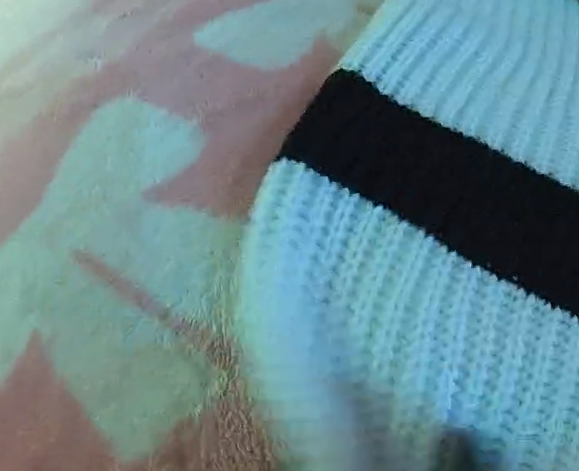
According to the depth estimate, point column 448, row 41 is 191 mm from the camera.
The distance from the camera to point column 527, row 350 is 129 mm.
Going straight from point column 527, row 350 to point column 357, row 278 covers 52 mm.
